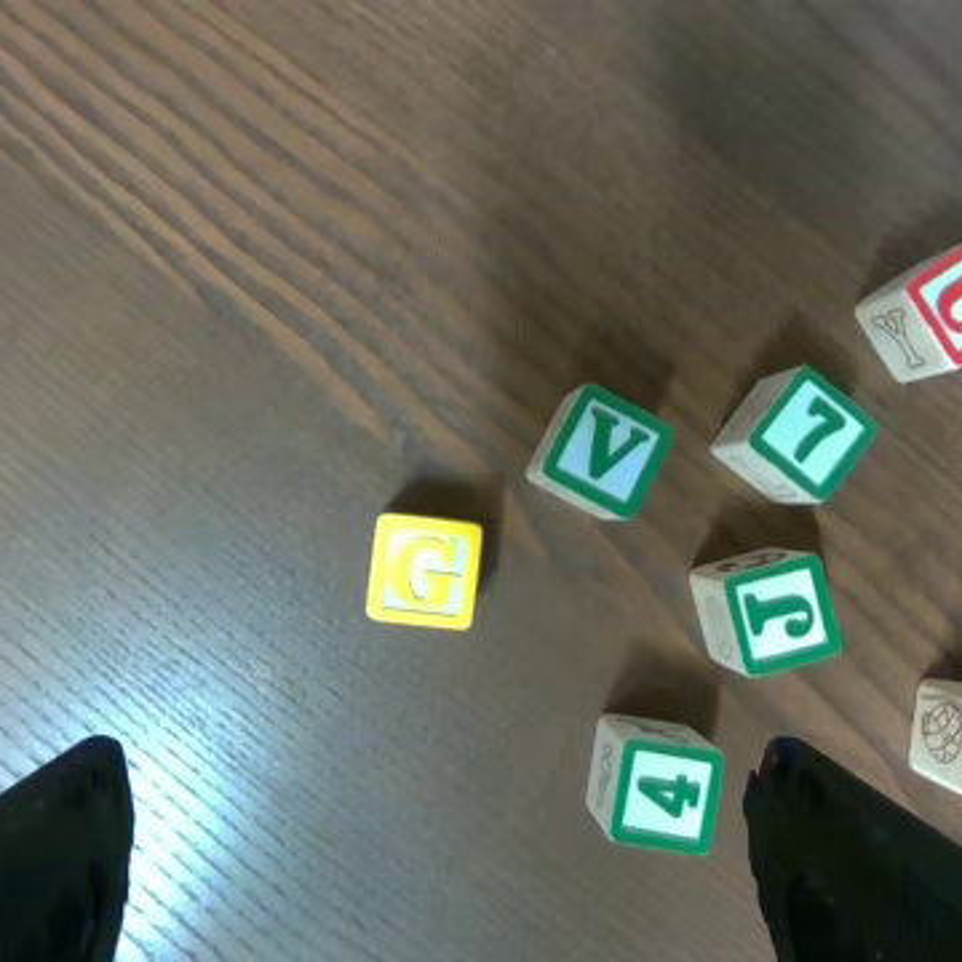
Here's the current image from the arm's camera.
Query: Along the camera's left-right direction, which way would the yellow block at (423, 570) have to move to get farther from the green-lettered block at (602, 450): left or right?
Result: Left.
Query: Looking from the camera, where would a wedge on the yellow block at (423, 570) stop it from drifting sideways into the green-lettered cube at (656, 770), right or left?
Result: Right.
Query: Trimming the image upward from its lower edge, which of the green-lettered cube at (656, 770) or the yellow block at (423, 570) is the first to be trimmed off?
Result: The green-lettered cube.
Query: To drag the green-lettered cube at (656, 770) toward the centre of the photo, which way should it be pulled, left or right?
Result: Left.
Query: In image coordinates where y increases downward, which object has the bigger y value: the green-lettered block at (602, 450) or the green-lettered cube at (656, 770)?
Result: The green-lettered cube.
